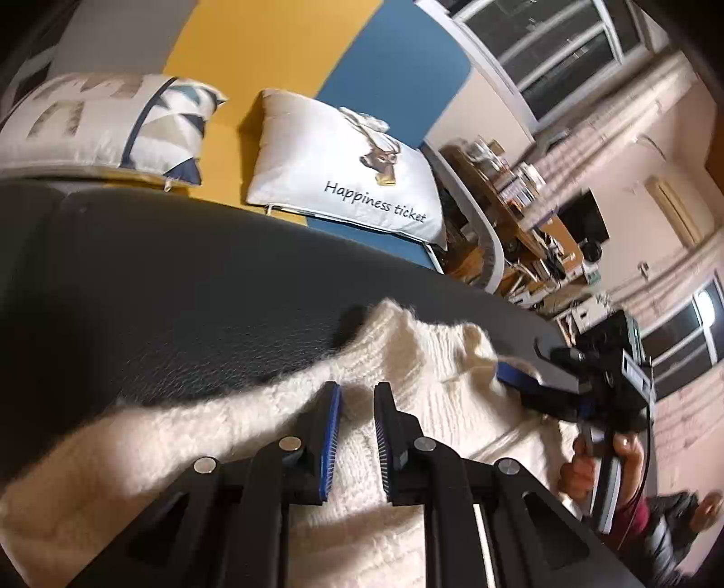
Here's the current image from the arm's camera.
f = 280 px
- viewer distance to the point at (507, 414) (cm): 20.3
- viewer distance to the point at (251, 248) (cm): 15.0
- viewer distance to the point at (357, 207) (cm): 53.8
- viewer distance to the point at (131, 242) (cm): 10.4
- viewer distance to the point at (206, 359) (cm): 10.5
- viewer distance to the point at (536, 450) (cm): 20.3
